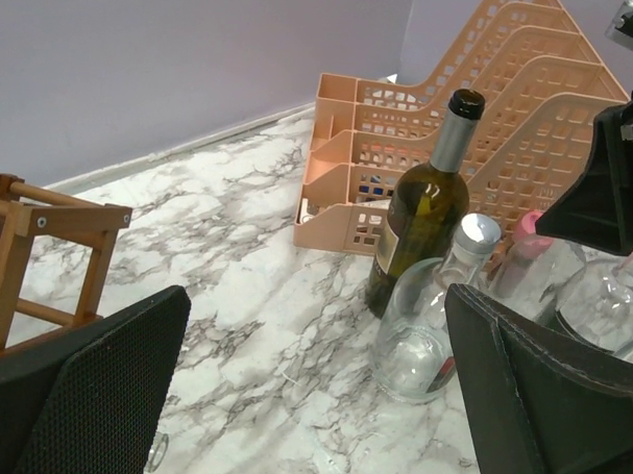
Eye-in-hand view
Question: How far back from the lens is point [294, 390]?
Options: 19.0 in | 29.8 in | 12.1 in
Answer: 19.0 in

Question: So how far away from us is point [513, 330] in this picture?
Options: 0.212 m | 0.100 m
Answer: 0.100 m

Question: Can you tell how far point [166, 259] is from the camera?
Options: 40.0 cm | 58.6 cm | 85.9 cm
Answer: 58.6 cm

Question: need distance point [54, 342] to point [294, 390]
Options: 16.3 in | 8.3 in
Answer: 16.3 in

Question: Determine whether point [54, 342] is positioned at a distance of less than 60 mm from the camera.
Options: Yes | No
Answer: No

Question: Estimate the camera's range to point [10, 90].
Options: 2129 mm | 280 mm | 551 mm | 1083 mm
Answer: 551 mm

